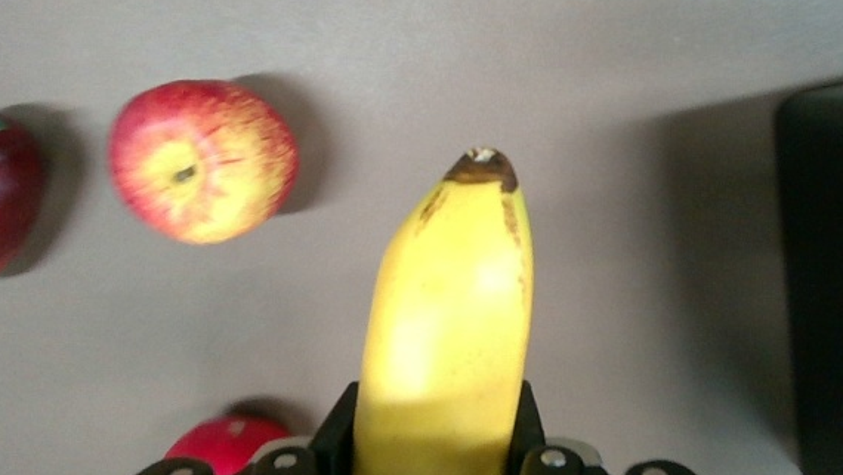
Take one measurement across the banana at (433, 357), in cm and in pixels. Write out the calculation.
True size ≈ 3.5 cm
Edge pixels: (364, 347), (522, 370)
Apparent size = √((522 − 364)² + (370 − 347)²) = 160 px
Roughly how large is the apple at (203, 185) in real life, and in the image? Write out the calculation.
True size ≈ 7.0 cm
Edge pixels: (203, 80), (203, 243)
Apparent size = 243 − 80 = 163 px
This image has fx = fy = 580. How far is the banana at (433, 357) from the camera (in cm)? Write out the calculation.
Depth = focal length × true size / apparent size = 580 × 3.5 / 160 = 12.7 cm
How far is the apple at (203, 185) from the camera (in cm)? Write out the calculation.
Depth = focal length × true size / apparent size = 580 × 7.0 / 163 = 24.9 cm
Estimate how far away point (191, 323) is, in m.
0.332
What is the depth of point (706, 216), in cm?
29.1
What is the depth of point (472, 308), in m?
0.118
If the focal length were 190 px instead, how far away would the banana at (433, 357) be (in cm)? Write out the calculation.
Depth = focal length × true size / apparent size = 190 × 3.5 / 160 = 4.2 cm
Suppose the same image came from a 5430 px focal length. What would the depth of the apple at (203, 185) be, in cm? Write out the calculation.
Depth = focal length × true size / apparent size = 5430 × 7.0 / 163 = 233.2 cm
